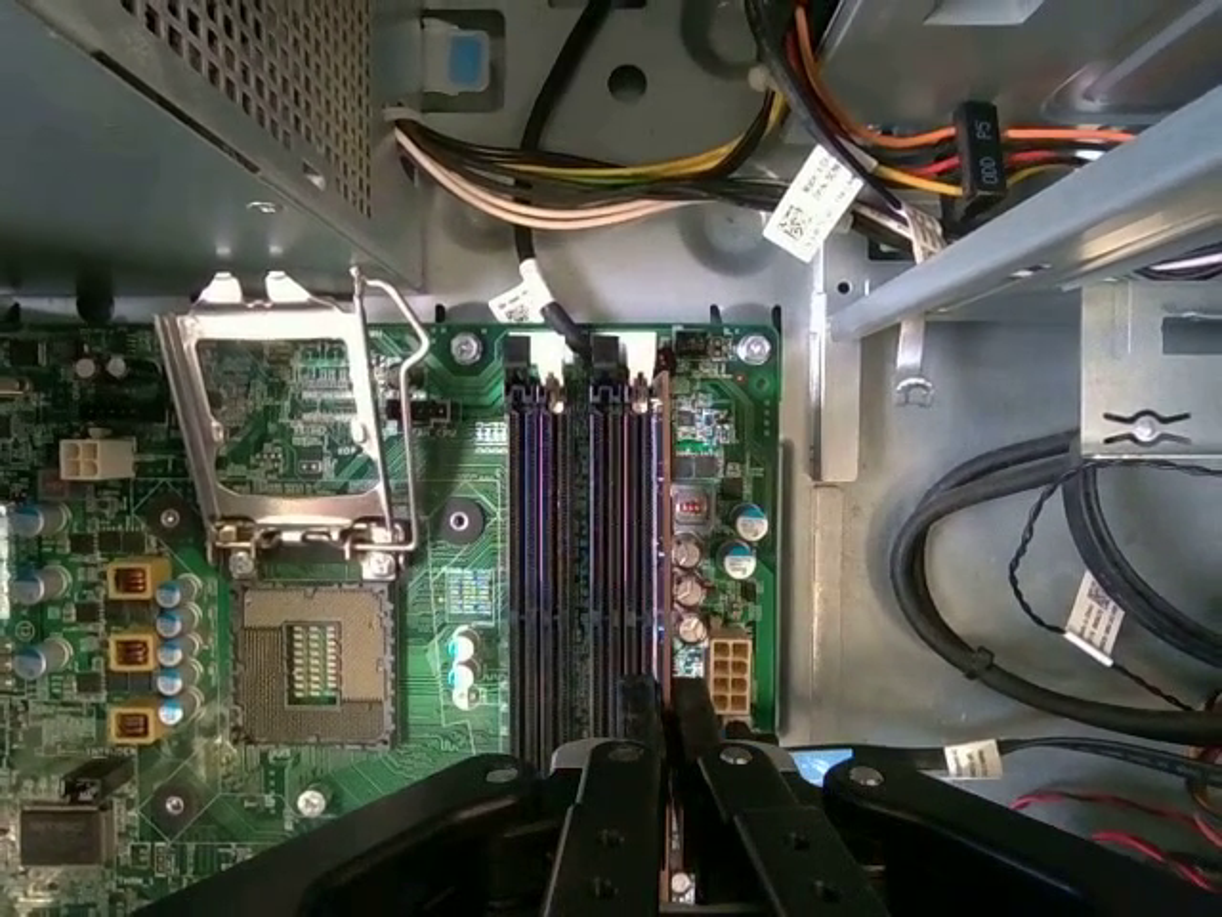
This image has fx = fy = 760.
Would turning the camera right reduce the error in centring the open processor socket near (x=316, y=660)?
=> no
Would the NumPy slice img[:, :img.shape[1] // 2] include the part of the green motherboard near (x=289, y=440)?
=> yes
